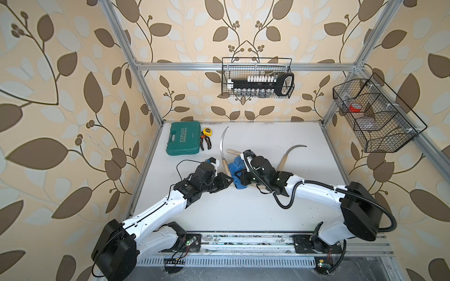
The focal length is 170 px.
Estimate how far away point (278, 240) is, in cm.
76.7
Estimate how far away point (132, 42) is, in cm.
86.0
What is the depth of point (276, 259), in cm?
71.7
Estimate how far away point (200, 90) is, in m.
1.070
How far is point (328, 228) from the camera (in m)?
0.594
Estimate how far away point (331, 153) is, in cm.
107.1
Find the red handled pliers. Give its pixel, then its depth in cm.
(202, 136), 113.5 cm
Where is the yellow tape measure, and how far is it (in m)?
(207, 131), 1.146 m
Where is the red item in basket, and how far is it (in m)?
(351, 109), 0.828 m
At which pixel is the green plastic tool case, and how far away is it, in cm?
(184, 137), 107.5 cm
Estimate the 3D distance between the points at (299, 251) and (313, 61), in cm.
92.4
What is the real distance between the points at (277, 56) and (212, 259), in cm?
101.3
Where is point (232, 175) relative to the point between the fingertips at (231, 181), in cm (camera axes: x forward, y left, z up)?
0.5, -0.5, 2.4
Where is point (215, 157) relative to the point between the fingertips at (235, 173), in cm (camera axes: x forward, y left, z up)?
-5.1, 9.0, 8.1
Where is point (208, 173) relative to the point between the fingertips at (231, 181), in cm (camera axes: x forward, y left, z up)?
-17.3, 8.1, 6.9
